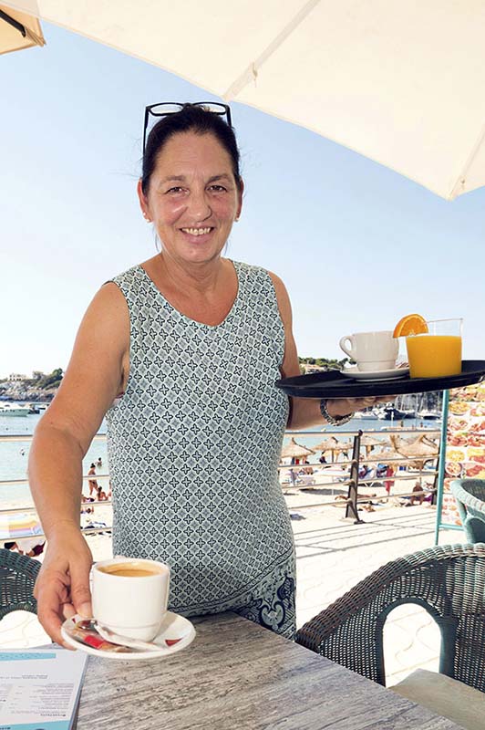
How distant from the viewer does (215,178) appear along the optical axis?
1.44 metres

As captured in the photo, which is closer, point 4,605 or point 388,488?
point 4,605

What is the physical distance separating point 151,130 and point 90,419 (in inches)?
27.0

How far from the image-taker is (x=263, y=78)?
2.58 m

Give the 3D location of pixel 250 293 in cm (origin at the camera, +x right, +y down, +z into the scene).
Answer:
(2, -17, 154)

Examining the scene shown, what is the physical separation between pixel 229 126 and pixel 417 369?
2.34 ft

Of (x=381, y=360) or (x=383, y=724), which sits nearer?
(x=383, y=724)

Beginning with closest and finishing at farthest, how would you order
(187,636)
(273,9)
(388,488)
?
1. (187,636)
2. (273,9)
3. (388,488)

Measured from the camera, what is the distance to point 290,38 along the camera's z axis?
2496 millimetres

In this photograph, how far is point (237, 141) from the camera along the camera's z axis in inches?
62.6

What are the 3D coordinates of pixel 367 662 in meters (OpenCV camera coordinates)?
(0.28, 0.67, 1.47)

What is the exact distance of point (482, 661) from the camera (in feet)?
5.09

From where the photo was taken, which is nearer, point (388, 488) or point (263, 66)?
point (263, 66)

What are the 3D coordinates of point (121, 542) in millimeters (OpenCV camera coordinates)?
(-259, 381, 1413)

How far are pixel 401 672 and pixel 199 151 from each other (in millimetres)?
2769

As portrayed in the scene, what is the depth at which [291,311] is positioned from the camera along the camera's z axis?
164cm

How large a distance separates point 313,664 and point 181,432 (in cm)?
50

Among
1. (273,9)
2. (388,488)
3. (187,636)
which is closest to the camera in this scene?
(187,636)

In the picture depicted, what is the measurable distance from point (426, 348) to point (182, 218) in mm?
627

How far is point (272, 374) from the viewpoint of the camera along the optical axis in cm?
148

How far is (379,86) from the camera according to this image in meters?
2.67

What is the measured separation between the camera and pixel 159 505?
1.34 metres

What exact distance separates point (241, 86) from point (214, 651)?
211cm
